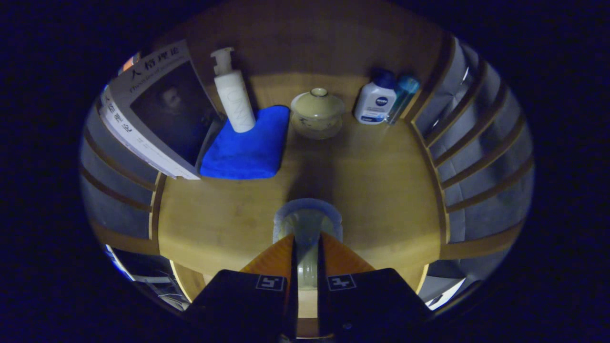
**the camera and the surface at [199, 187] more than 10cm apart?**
Yep.

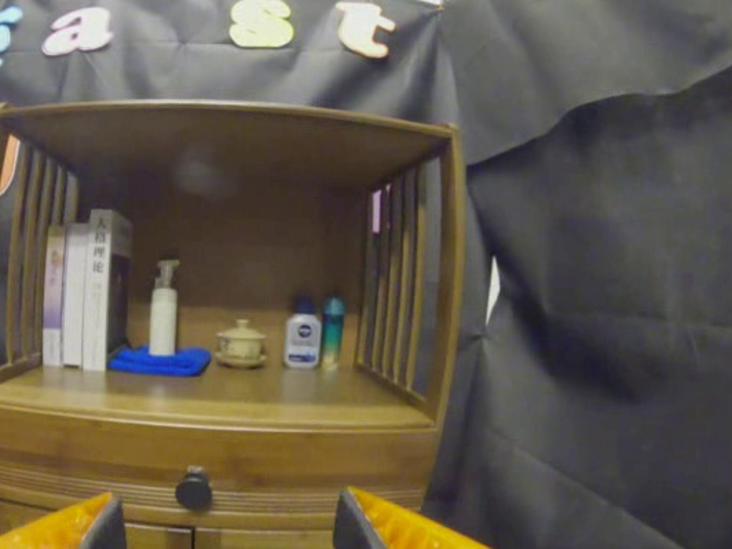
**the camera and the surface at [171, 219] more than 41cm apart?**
Yep.

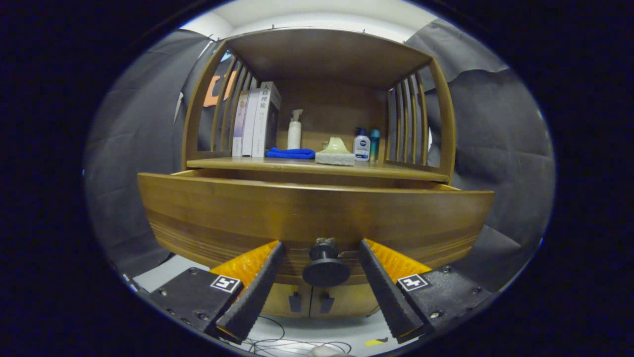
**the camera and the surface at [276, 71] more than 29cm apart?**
Yep.

